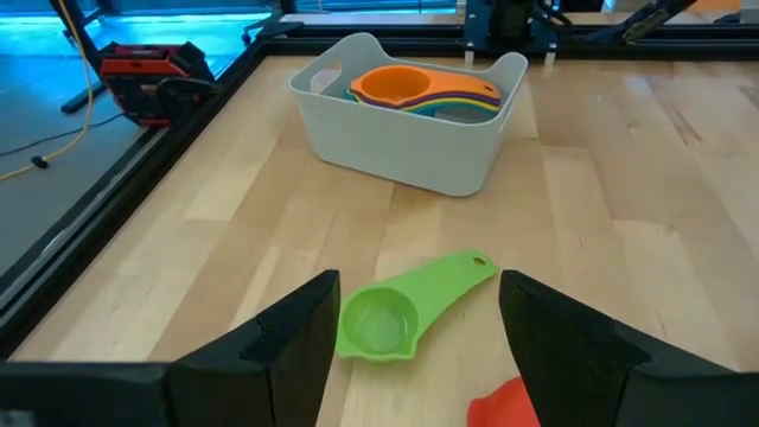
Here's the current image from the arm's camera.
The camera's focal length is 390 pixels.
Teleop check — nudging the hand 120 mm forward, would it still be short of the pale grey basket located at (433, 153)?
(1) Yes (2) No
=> (1) Yes
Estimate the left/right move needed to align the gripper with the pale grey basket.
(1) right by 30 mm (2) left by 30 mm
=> (1) right by 30 mm
